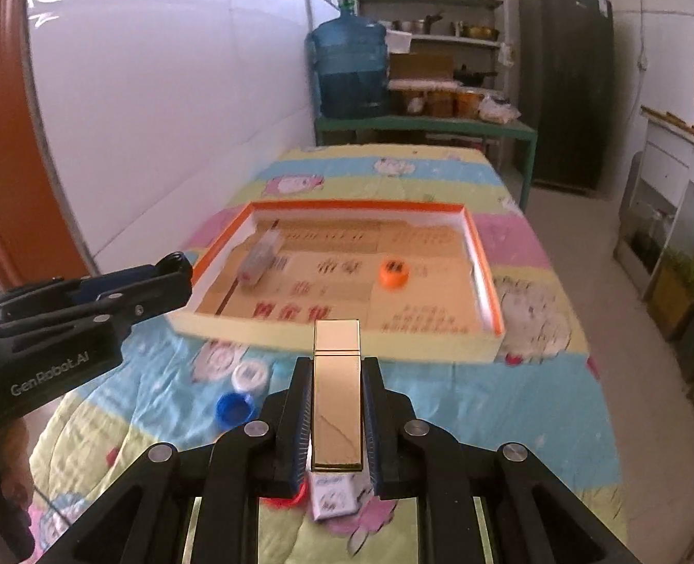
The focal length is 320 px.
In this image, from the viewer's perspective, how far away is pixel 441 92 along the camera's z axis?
0.966 metres

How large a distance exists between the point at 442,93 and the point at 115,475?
1271 millimetres

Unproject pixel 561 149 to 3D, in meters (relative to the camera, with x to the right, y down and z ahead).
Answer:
(1.422, -0.875, 1.619)

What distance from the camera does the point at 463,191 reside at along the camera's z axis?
19.82 inches

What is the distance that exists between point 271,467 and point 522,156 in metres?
2.458

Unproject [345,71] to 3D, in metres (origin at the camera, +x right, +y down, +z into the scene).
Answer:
(-0.001, -0.747, 0.956)

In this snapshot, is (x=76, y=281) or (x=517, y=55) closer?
(x=76, y=281)

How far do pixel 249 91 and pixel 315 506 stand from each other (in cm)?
72.1

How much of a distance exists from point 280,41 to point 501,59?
161.7 centimetres

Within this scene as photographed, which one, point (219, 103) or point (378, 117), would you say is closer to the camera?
point (219, 103)

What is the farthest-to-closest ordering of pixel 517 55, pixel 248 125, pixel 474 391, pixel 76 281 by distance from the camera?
pixel 517 55
pixel 248 125
pixel 474 391
pixel 76 281

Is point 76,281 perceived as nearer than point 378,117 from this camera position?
Yes

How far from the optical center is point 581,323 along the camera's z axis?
0.900 m

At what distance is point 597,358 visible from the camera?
780mm

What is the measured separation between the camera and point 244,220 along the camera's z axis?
16.53 inches

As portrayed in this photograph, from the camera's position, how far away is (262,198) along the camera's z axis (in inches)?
20.72

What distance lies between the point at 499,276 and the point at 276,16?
0.849m

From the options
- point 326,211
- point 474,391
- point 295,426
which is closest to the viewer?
point 295,426

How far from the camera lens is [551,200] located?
1653 mm

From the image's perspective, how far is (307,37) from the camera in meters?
0.868

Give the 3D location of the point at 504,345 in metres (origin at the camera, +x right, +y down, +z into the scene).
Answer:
(0.137, 0.055, 0.250)

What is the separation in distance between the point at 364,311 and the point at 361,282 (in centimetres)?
4.1

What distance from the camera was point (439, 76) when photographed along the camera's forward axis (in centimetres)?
98.9
